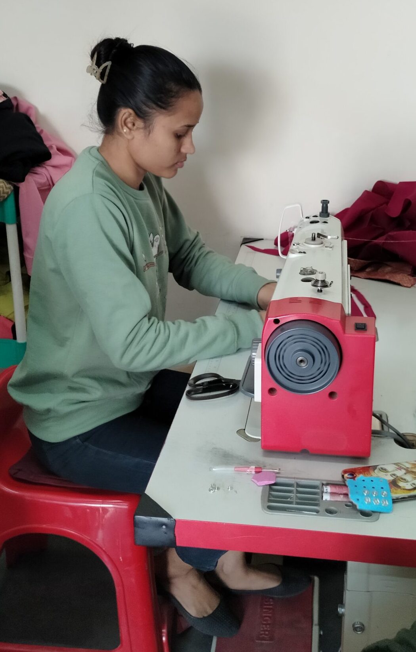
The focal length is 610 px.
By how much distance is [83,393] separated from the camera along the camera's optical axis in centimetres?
121

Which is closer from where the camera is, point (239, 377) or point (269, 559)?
point (239, 377)

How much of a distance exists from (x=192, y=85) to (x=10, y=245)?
2.72 feet

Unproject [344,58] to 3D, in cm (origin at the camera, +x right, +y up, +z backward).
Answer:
(38, 74, -169)

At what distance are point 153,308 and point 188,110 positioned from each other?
41 cm

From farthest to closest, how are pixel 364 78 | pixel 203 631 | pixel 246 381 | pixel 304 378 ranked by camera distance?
pixel 364 78, pixel 203 631, pixel 246 381, pixel 304 378

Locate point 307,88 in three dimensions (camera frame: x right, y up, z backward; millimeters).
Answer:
(282, 673, -1735)

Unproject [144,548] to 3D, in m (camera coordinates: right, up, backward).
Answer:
(-0.12, -0.41, -1.14)

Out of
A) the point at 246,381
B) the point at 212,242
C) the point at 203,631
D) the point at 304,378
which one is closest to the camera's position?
the point at 304,378

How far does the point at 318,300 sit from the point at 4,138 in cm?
122

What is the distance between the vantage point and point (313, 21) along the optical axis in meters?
1.66

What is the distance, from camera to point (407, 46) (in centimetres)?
164

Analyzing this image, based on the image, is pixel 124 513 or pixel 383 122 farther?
pixel 383 122

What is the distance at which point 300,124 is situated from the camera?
5.83ft

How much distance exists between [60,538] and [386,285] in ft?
3.60

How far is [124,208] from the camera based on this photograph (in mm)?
1151

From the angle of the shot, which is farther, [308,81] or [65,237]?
[308,81]

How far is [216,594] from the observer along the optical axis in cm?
141

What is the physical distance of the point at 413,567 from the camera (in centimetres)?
75

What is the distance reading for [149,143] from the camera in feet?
3.83

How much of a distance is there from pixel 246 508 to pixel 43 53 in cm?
158

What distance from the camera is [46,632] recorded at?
138cm

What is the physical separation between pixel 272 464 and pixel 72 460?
477mm
